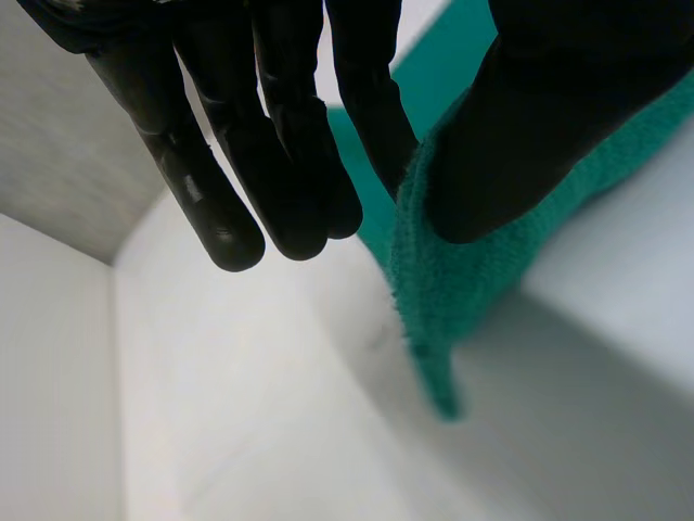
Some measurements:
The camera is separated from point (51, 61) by 57.2 centimetres.
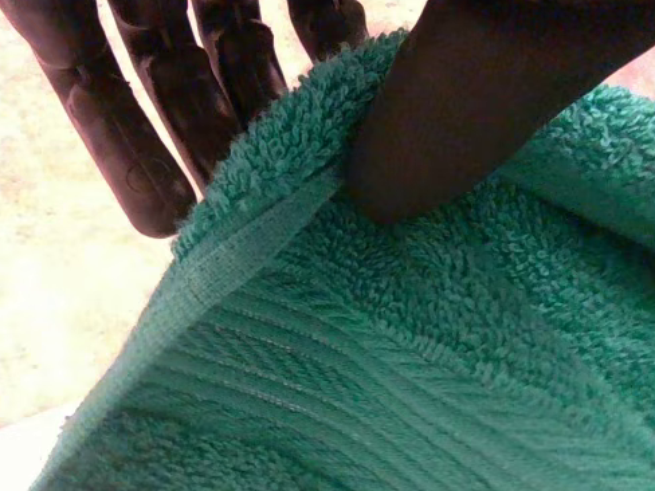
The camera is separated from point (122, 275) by 60.9 centimetres.
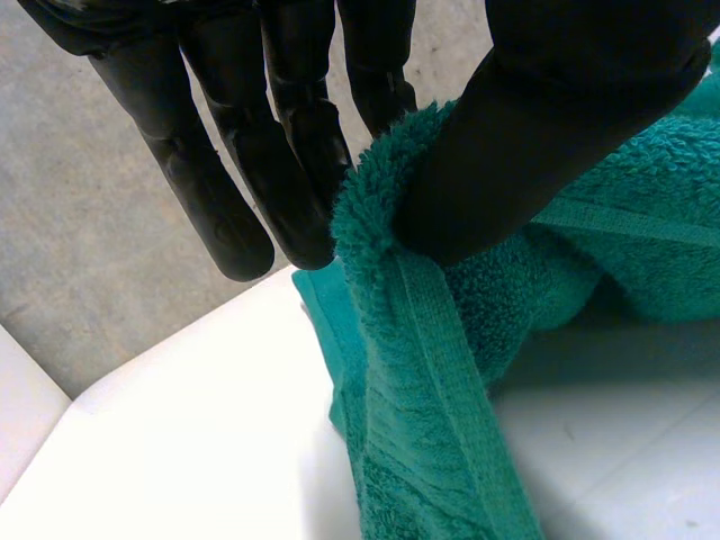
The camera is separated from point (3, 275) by 56.4 centimetres.
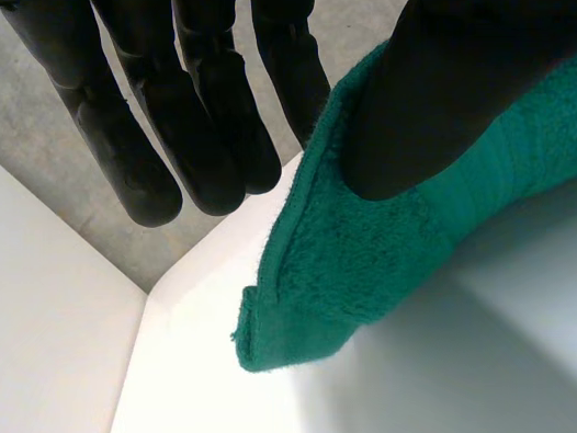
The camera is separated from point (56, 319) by 48.0 centimetres.
